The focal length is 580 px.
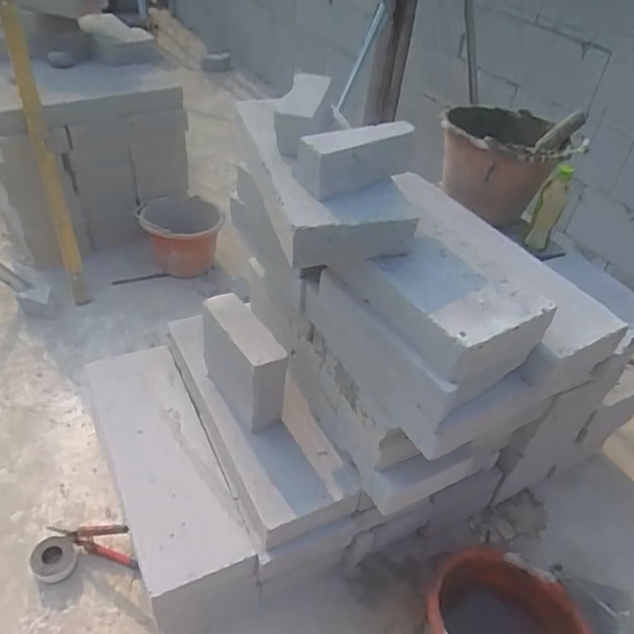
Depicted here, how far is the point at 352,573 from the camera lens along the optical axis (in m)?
1.269

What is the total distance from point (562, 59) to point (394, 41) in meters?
0.835

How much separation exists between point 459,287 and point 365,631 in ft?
2.512

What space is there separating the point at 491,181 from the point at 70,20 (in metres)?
1.582

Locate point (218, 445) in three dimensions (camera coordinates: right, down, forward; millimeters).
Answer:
(-206, 270, 1209)

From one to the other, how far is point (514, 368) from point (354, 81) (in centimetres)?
189.6

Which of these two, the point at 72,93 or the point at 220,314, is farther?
the point at 72,93

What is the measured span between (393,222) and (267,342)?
1.272ft

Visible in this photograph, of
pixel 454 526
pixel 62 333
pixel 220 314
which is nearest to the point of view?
pixel 220 314

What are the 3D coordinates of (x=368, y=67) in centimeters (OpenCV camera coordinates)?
(22.3, -107.4, 248.1)

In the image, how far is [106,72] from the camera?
1.974 meters

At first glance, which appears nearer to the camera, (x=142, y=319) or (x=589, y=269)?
(x=589, y=269)

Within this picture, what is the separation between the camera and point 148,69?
79.39 inches

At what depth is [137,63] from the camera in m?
2.014

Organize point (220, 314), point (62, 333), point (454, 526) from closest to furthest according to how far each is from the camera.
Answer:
point (220, 314)
point (454, 526)
point (62, 333)

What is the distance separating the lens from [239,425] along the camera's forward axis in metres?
1.199

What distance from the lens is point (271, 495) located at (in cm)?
109.6

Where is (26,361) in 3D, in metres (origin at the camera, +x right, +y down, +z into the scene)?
(-0.856, 0.130, 1.698)

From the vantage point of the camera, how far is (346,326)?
1038 millimetres

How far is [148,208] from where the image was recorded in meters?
2.116

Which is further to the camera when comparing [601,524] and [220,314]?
[601,524]

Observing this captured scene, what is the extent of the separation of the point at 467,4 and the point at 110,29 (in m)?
1.257

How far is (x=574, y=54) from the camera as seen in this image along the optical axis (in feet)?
6.170
